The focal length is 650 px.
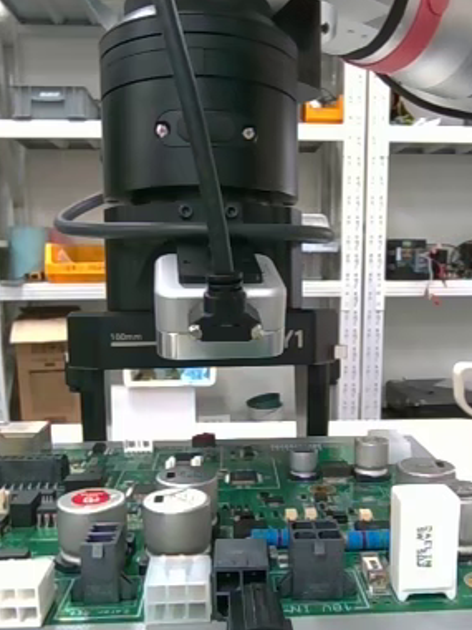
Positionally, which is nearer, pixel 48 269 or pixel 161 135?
pixel 161 135

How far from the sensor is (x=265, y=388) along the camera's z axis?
2.769 m

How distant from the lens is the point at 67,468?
9.30 inches

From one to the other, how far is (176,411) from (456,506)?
7.593 feet

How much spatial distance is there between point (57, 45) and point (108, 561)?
2902 mm

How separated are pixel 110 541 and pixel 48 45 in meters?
2.903

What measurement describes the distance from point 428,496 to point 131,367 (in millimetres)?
152

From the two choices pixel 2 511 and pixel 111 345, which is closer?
pixel 2 511

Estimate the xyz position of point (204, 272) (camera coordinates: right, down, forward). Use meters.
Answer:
(-0.010, -0.013, 0.215)

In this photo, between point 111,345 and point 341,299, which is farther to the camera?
point 341,299

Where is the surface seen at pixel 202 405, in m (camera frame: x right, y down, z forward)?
(-0.132, 0.370, 2.622)

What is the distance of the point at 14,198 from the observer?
2.626 metres

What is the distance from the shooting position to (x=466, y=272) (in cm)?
261.3

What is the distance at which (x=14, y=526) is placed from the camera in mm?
191

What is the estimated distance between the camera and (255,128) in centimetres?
27.1

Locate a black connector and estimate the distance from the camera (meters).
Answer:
(237, 561), 0.135 meters

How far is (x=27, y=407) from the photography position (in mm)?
2404

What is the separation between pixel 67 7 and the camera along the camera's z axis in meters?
2.558
